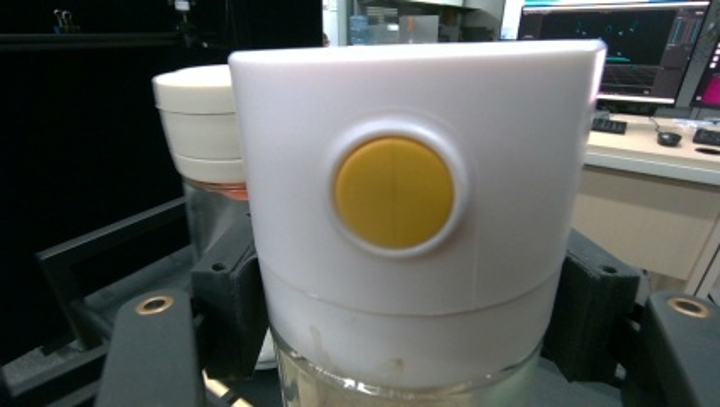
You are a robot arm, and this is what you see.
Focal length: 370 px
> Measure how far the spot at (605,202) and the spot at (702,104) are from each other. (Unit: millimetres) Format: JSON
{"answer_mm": 1701}
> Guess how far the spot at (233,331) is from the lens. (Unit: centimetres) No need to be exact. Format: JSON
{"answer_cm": 7}
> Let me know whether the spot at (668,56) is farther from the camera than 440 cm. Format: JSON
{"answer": false}
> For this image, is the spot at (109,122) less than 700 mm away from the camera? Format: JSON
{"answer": false}
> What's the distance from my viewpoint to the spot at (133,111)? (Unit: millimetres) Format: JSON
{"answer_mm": 1072}
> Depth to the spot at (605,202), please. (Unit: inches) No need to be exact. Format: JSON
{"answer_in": 50}
